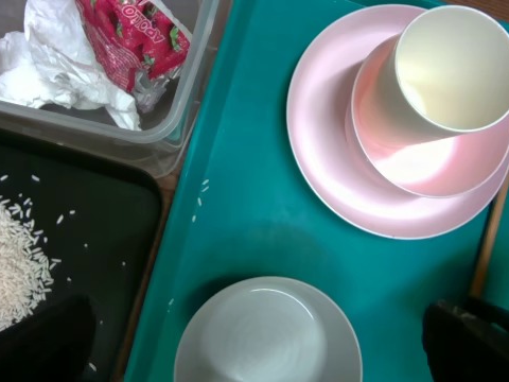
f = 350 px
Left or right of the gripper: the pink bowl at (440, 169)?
Right
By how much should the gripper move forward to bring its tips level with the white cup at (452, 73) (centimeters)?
About 16.6 centimeters
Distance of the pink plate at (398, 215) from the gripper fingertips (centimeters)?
About 20.9 centimeters
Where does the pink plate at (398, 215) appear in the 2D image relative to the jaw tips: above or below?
Above
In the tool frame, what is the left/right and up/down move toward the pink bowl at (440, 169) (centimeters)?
Right: 14.6 centimeters, down: 3.5 centimeters
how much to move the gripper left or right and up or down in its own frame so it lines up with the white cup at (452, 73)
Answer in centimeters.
Right: 12.6 centimeters, up: 4.2 centimeters
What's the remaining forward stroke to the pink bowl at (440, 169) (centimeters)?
About 18.9 centimeters
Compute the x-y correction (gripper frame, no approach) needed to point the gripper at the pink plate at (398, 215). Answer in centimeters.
Right: 10.9 centimeters, down: 6.5 centimeters
